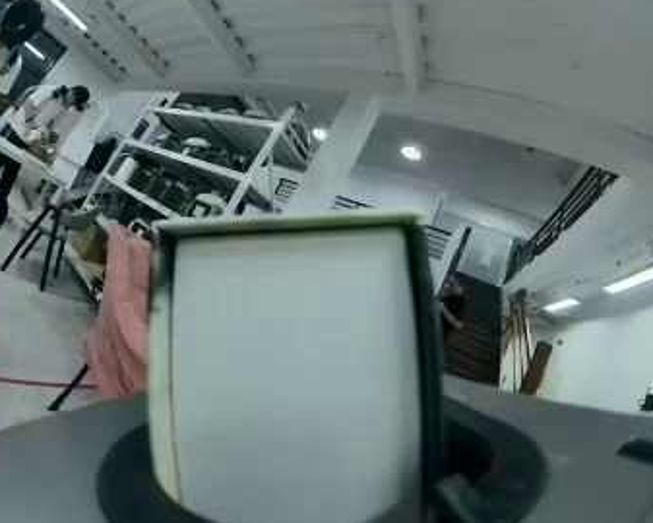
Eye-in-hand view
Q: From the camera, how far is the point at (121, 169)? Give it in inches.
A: 93.2 inches
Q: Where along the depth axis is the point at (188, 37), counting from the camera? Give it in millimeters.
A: 2735 millimeters
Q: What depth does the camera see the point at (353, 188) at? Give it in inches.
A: 341.1 inches
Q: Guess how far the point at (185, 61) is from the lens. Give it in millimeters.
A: 3298 millimeters
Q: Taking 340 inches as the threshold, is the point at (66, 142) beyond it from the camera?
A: no
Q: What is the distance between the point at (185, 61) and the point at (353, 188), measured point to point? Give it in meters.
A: 6.102 meters
